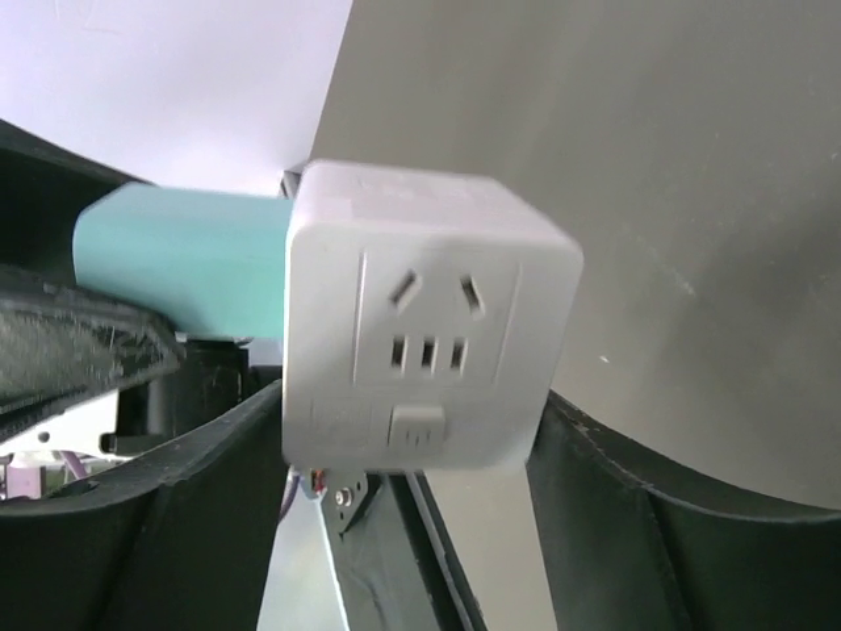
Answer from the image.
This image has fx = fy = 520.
Which way, right or left, would I slide the gripper in a photo edit to move it toward the teal plug? Return JSON. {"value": "left"}
Suppose a half-photo thumbnail must include the teal plug. Which half, left or right, should it show? Return JSON. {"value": "left"}
